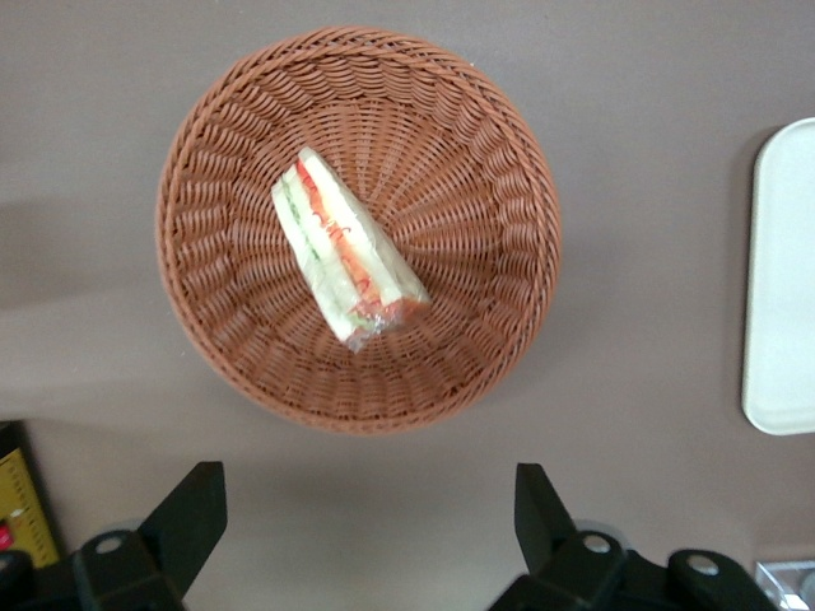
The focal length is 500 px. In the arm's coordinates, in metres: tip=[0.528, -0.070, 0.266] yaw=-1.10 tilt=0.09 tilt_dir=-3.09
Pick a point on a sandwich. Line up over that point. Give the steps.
Sandwich: pixel (344, 248)
Spot straight below the gripper: (406, 295)
Gap right in the image ≈ -0.034 m
Gap up in the image ≈ 0.053 m
Image right, in the arm's axes = (cos(yaw), sin(yaw)) = (cos(-1.10), sin(-1.10)) = (0.454, -0.891)
Image up, in the arm's axes = (-sin(yaw), cos(yaw)) = (0.891, 0.454)
Move = gap right × image right + gap up × image up = -0.034 × (0.454, -0.891) + 0.053 × (0.891, 0.454) = (0.032, 0.054) m
New position = tip + move = (0.528, -0.070) + (0.032, 0.054) = (0.560, -0.016) m
Length of the move = √(0.032² + 0.054²) = 0.063 m
Lined up before the move (within 0.02 m)? 0.063 ≥ 0.02, so no
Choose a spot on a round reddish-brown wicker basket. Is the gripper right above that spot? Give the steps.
Round reddish-brown wicker basket: pixel (510, 178)
Spot straight below the gripper: (406, 295)
Gap right in the image ≈ 0.077 m
Gap up in the image ≈ 0.096 m
Image right, in the arm's axes = (cos(yaw), sin(yaw)) = (cos(-1.10), sin(-1.10)) = (0.454, -0.891)
Image up, in the arm's axes = (-sin(yaw), cos(yaw)) = (0.891, 0.454)
Move = gap right × image right + gap up × image up = 0.077 × (0.454, -0.891) + 0.096 × (0.891, 0.454) = (0.120, -0.025) m
New position = tip + move = (0.528, -0.070) + (0.120, -0.025) = (0.648, -0.095) m
Length of the move = √(0.120² + (-0.025)²) = 0.123 m
Lined up (within 0.02 m)? 0.123 ≥ 0.02, so no
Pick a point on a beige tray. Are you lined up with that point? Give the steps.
Beige tray: pixel (783, 280)
Spot straight below the gripper: (406, 295)
Gap right in the image ≈ 0.314 m
Gap up in the image ≈ 0.013 m
Image right, in the arm's axes = (cos(yaw), sin(yaw)) = (cos(-1.10), sin(-1.10)) = (0.454, -0.891)
Image up, in the arm's axes = (-sin(yaw), cos(yaw)) = (0.891, 0.454)
Move = gap right × image right + gap up × image up = 0.314 × (0.454, -0.891) + 0.013 × (0.891, 0.454) = (0.154, -0.274) m
New position = tip + move = (0.528, -0.070) + (0.154, -0.274) = (0.682, -0.344) m
Length of the move = √(0.154² + (-0.274)²) = 0.314 m
Lined up (within 0.02 m)? 0.314 ≥ 0.02, so no
